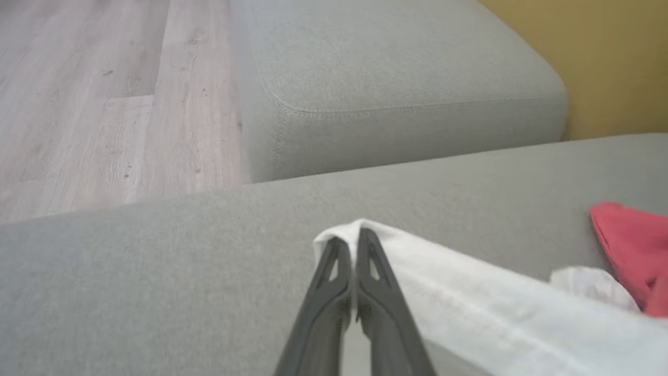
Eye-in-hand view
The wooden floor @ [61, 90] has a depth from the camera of 982 mm.
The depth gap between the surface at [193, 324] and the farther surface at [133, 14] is 1135 mm.
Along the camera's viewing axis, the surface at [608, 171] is 352 mm out.
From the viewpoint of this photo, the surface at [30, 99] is 948 mm away.
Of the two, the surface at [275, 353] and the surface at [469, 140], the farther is the surface at [469, 140].
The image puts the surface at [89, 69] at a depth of 1067 mm.
